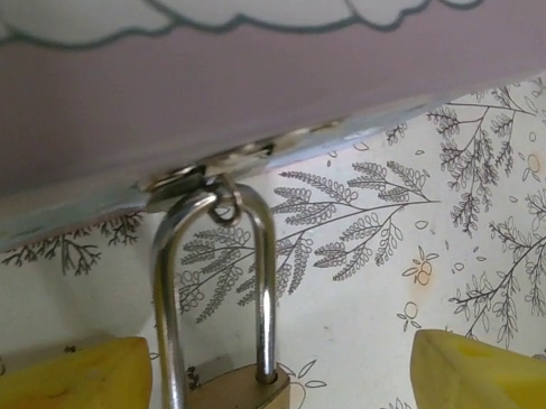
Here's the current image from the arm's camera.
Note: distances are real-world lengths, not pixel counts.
| straight-line distance the spot at pixel (371, 250) to the spot at pixel (528, 389) | 3 inches |
| straight-line distance the spot at pixel (57, 281) to the spot at pixel (409, 225) | 4 inches |
| straight-line distance the spot at pixel (95, 373) to the spot at pixel (427, 118) | 6 inches |
| the spot at pixel (57, 281) or the spot at pixel (95, 373) in front | The spot at pixel (95, 373) |
| the spot at pixel (484, 210) depth | 7 inches |
| nearer item, the spot at pixel (528, 389) vs the spot at pixel (371, 250) | The spot at pixel (528, 389) |
| sensor-to-spot at pixel (409, 225) distance | 6 inches |
